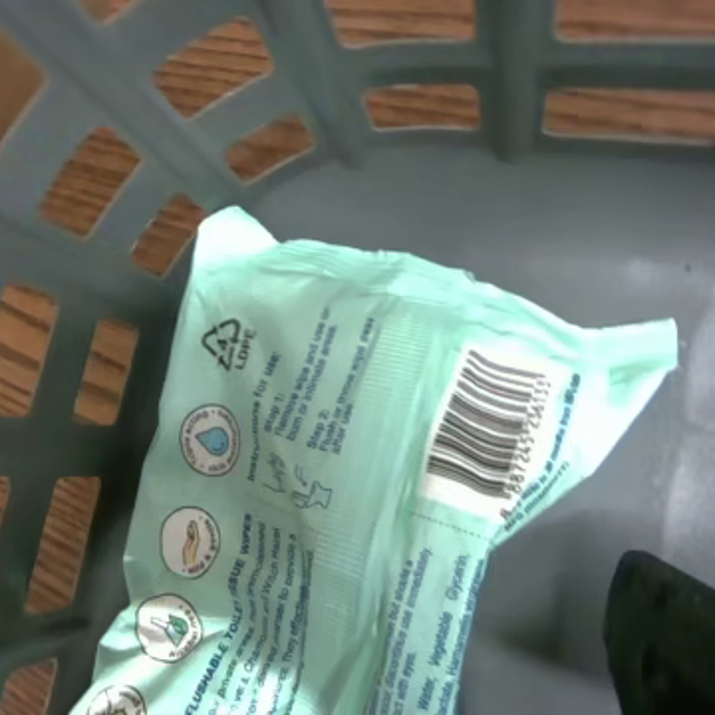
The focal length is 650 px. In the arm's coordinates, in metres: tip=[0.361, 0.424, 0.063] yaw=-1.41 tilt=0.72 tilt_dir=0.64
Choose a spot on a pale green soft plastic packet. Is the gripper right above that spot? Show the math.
Pale green soft plastic packet: pixel (360, 457)
Where the gripper would land: (285, 575)
Offset right in the image ≈ 0.014 m
Offset up in the image ≈ 0.019 m
Image right, in the arm's axes = (cos(yaw), sin(yaw)) = (cos(-1.41), sin(-1.41)) = (0.160, -0.987)
Image up, in the arm's axes = (-sin(yaw), cos(yaw)) = (0.987, 0.160)
Move = offset right · image right + offset up · image up = 0.014 · (0.160, -0.987) + 0.019 · (0.987, 0.160) = (0.021, -0.011) m
Target = tip + move = (0.361, 0.424) + (0.021, -0.011) = (0.382, 0.413) m
Length of the move = √(0.021² + (-0.011)²) = 0.024 m
Lined up (within 0.02 m)? 0.024 ≥ 0.02, so no
